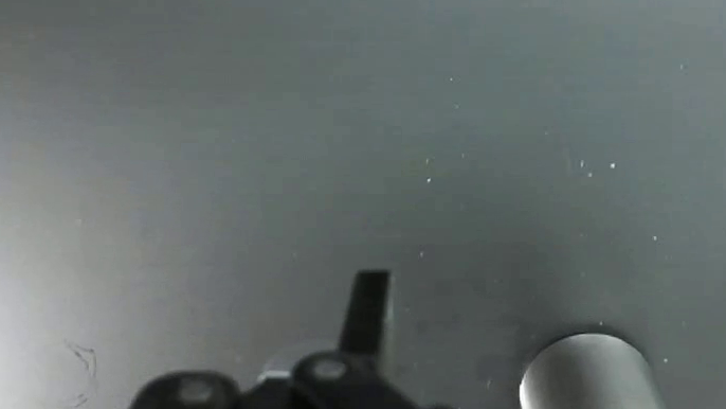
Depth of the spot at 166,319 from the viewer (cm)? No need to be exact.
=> 56
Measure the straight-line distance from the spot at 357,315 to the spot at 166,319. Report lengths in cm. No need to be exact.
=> 45
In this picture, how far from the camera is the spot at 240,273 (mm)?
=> 547
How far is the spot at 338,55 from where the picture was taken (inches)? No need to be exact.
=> 20
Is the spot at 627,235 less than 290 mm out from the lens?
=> no
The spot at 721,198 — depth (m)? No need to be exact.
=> 0.50
